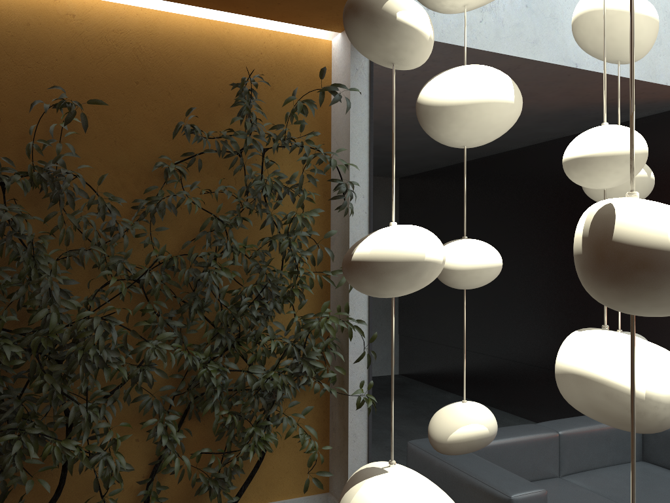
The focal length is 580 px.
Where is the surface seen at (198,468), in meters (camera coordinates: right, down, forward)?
(-0.65, 1.04, 2.78)

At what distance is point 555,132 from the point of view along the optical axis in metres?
5.72

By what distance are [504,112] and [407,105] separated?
426cm

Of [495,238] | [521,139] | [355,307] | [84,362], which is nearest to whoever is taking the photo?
[84,362]

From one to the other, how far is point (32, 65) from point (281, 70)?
124 cm

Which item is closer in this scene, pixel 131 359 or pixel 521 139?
pixel 131 359

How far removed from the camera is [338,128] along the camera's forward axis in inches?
129

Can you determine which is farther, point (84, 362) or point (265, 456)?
point (265, 456)

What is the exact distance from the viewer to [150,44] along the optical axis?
9.68ft

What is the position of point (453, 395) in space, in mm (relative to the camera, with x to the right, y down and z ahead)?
(1526, 1856, 7499)

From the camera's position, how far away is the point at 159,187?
2957mm

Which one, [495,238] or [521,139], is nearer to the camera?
[521,139]

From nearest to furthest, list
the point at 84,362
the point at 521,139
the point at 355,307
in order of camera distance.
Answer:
the point at 84,362
the point at 355,307
the point at 521,139

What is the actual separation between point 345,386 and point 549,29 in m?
2.59

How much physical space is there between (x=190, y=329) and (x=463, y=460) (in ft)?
5.24

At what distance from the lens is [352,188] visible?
9.73 feet

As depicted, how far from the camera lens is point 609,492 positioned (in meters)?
3.37

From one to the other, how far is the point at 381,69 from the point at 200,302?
6.63 ft

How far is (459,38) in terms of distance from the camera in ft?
11.3

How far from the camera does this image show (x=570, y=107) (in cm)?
479

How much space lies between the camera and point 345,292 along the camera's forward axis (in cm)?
316

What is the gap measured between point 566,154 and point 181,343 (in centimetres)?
262

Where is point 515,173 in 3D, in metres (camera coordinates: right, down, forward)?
(2.04, -0.88, 6.55)
